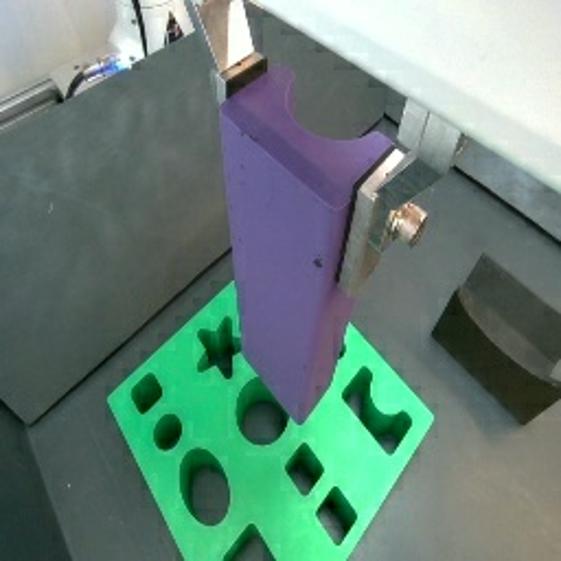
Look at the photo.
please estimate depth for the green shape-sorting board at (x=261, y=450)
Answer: 12.5 inches
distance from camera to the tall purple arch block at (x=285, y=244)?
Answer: 5.6 inches
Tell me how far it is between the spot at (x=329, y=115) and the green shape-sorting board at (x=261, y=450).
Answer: 16.4 inches
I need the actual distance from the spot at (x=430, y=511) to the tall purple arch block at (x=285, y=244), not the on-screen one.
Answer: 12.1 inches
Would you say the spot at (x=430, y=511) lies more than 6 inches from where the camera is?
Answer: yes
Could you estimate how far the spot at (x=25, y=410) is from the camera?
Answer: 14.4 inches
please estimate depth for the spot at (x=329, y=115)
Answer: 22.0 inches
